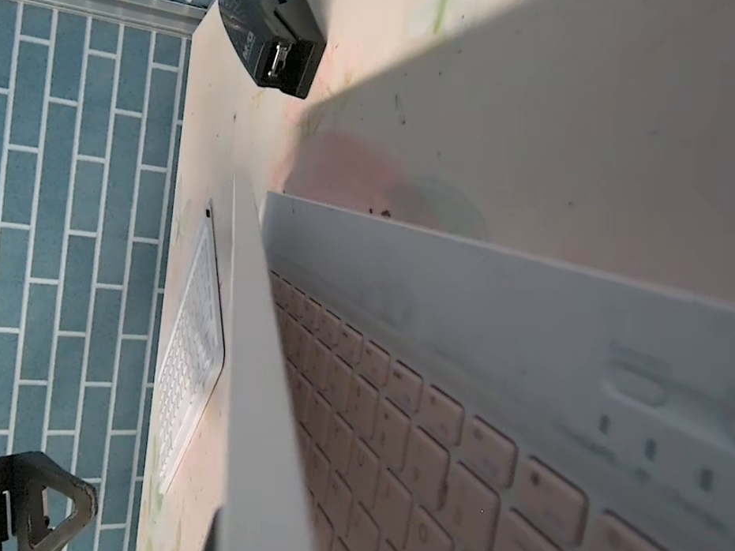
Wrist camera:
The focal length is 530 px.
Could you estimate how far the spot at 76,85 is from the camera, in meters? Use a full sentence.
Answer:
The spot at 76,85 sits 0.588 meters from the camera.
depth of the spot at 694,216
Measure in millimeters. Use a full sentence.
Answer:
Relative to the camera, the spot at 694,216 sits at a depth of 108 millimeters.
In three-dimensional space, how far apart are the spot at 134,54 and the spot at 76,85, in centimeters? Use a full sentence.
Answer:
The segment joining the spot at 134,54 and the spot at 76,85 has a length of 8.4 centimeters.
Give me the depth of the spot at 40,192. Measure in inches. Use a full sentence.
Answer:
From the lens, the spot at 40,192 is about 23.0 inches away.
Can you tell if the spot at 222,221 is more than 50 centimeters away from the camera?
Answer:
no
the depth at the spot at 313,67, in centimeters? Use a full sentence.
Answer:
The spot at 313,67 is at a depth of 25.5 centimeters.
